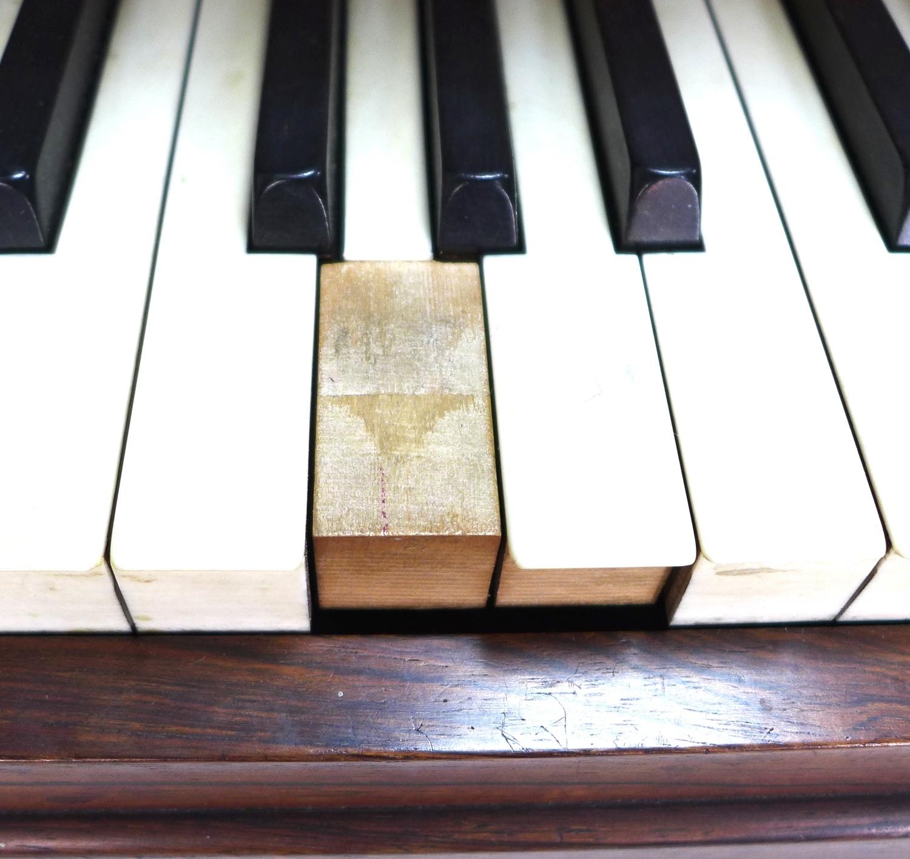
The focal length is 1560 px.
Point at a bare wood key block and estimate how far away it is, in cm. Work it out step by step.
Pixel: (403, 440)
Edge pixels: (400, 262), (406, 606)
Span in pixels = √((406 − 400)² + (606 − 262)²) = 344 px
True span ≈ 4.3 cm
Distance from the camera = focal length × true span / span in pixels = 1560 × 4.3 / 344 = 19.5 cm
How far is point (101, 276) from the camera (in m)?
0.21
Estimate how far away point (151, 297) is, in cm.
20.9
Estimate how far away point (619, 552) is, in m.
0.19
